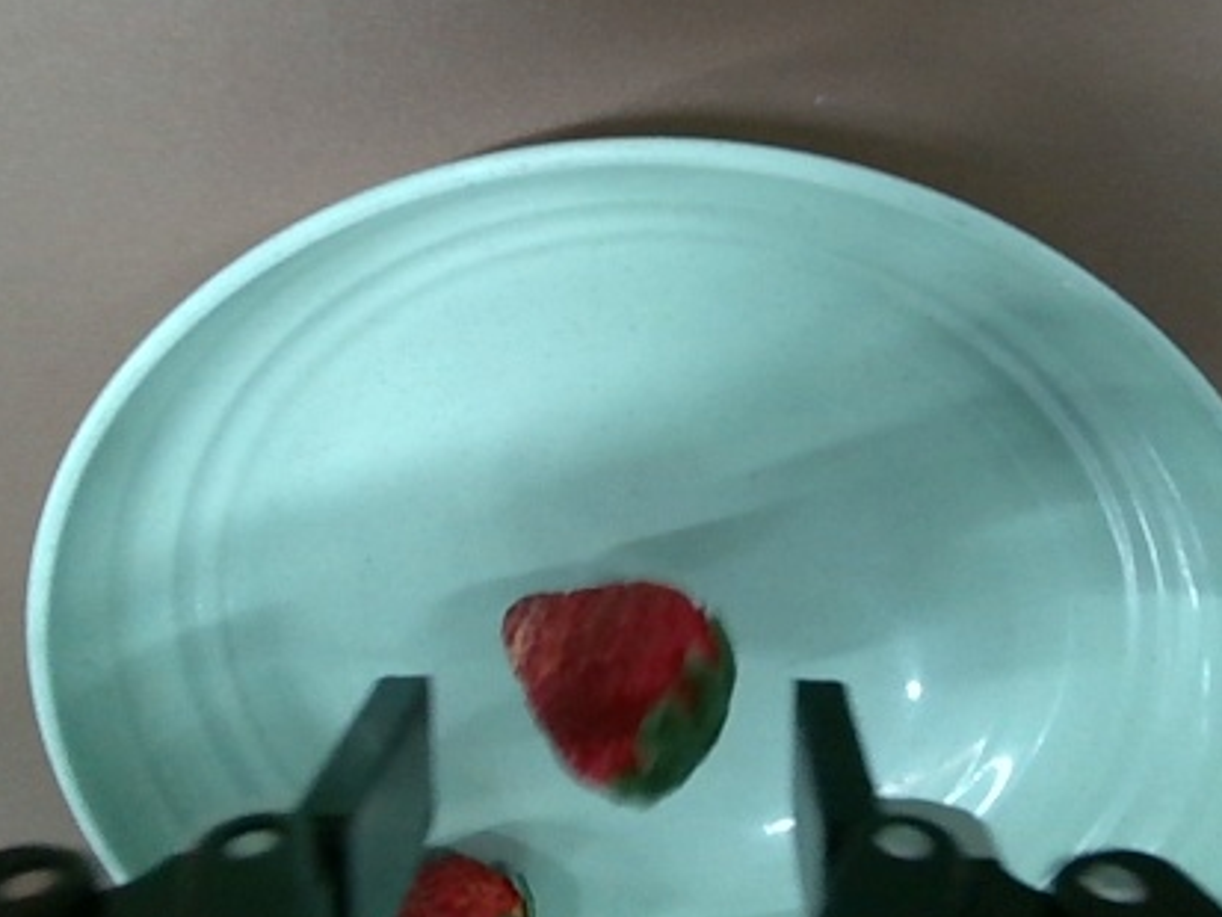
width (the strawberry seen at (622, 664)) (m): 0.03
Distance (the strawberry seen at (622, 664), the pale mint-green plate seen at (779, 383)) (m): 0.05
